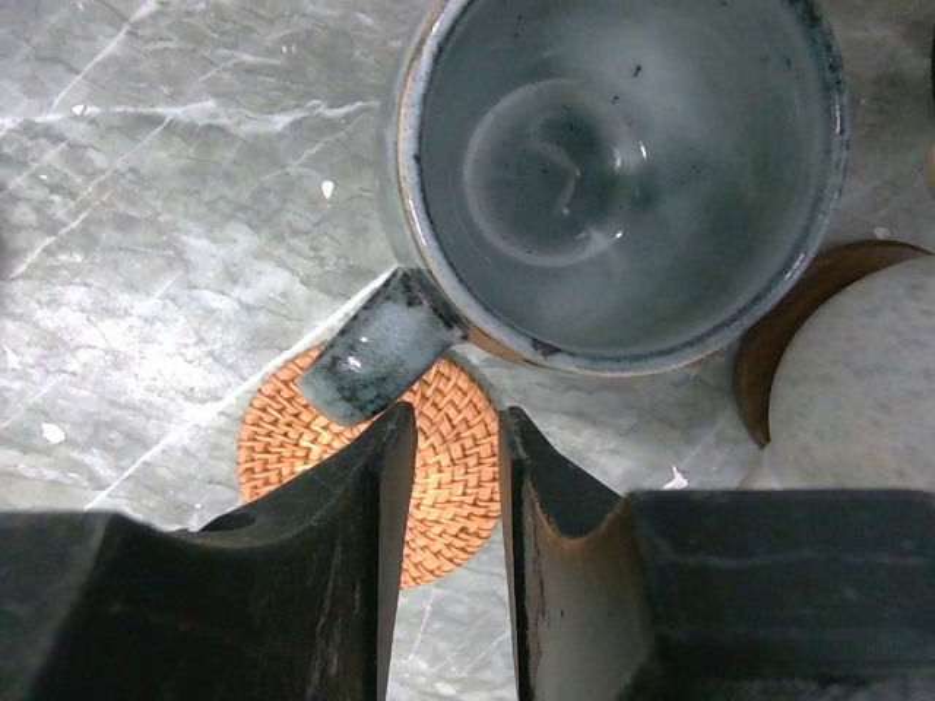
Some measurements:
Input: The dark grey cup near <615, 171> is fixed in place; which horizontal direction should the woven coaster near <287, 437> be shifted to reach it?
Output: right
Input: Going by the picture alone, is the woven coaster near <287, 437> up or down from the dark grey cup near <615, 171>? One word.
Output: down
